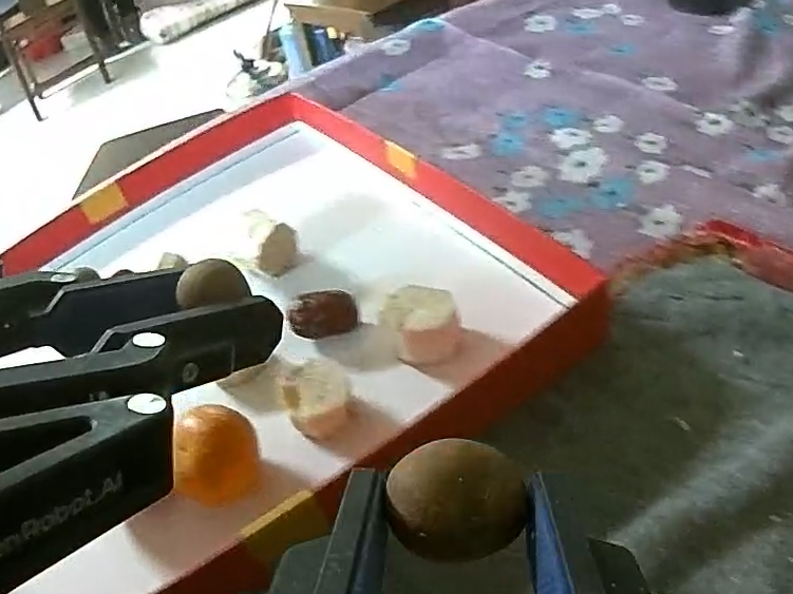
If this were one lens of a stereo pair, which would show the larger disparity between left and right images: the brown fruit @ <452, 498> or the small orange tangerine @ <218, 460>?
Answer: the brown fruit
Which half of the photo should I crop off to keep the small orange tangerine @ <218, 460>, left or right?
Answer: right
Assuming x increases rightward, does the small orange tangerine @ <218, 460> have a smaller x-coordinate than the image's centre pixel?
Answer: yes
